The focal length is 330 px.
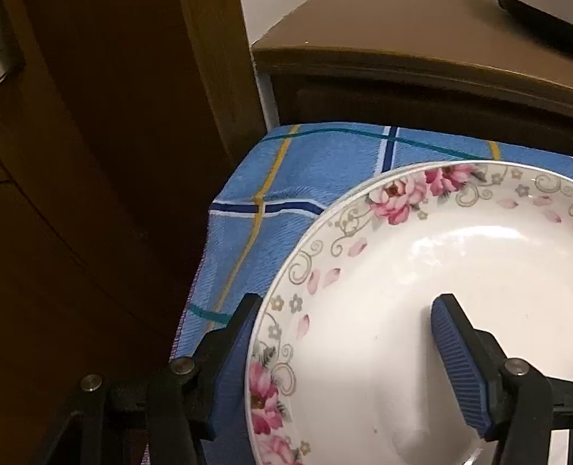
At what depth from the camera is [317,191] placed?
20.6cm

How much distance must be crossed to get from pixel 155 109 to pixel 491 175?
252 millimetres

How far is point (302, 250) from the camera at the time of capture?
0.122 m

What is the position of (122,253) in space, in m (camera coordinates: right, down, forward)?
(-0.235, 0.031, 0.434)

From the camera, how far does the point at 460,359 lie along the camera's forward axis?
0.275 feet

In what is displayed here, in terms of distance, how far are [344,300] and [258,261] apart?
0.071m

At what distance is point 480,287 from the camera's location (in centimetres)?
12.5

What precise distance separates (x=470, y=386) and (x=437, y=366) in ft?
0.141

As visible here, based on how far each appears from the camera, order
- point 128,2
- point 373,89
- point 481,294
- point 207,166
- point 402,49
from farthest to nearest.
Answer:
point 207,166, point 373,89, point 402,49, point 128,2, point 481,294

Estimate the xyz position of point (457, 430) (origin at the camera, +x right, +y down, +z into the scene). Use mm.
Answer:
(60, 77, 98)

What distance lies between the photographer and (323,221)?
0.127m

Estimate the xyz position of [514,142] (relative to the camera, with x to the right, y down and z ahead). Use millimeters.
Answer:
(195, -78, 232)

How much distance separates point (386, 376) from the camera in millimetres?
116

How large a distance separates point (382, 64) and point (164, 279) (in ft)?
1.512

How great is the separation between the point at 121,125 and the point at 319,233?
0.264 m

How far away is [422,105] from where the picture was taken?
248 millimetres

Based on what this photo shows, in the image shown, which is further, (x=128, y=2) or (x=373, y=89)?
(x=373, y=89)

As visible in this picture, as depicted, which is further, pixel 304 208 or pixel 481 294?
pixel 304 208

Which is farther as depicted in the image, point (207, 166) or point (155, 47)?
point (207, 166)

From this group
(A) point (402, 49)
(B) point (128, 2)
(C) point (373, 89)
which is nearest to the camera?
(B) point (128, 2)

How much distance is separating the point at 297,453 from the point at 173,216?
13.63 inches

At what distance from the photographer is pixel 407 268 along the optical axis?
13.5cm

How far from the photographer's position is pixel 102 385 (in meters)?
0.073
